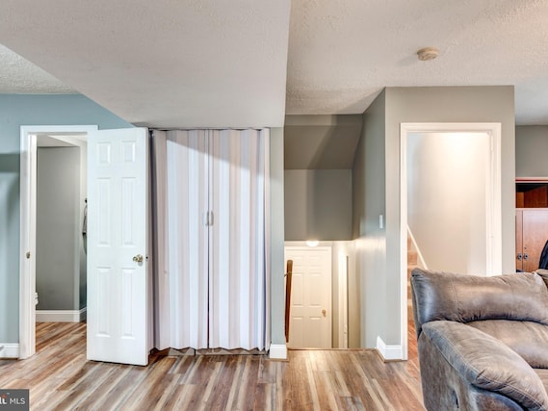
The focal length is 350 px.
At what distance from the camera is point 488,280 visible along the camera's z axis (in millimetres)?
2054

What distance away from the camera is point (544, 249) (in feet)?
7.93

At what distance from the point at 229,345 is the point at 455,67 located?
10.2 ft

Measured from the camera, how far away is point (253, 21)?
1478 millimetres

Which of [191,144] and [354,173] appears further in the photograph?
[354,173]

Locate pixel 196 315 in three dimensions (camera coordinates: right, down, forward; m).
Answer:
(-0.74, 1.05, 3.30)

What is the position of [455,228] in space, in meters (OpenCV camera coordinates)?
(2.21, 0.28, 4.26)

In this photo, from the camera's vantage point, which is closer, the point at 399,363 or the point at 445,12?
the point at 445,12

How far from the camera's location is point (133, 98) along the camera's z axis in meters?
2.39

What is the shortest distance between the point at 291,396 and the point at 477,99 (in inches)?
117

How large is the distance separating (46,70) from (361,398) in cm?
293

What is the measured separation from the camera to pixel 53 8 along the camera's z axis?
53.6 inches

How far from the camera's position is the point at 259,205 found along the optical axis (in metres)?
3.33

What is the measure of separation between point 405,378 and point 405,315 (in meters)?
0.56

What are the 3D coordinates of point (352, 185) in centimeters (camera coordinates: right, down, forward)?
(108, -28, 475)

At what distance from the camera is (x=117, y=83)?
2115 mm

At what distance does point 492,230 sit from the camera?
3.16 meters

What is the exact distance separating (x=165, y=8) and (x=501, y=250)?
3241 mm

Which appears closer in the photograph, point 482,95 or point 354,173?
point 482,95

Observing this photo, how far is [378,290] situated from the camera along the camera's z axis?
3.43 metres

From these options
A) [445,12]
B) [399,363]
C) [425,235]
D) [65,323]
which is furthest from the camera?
[425,235]

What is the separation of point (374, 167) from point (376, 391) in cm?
208

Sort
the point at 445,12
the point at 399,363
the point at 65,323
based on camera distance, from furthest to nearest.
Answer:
1. the point at 65,323
2. the point at 399,363
3. the point at 445,12
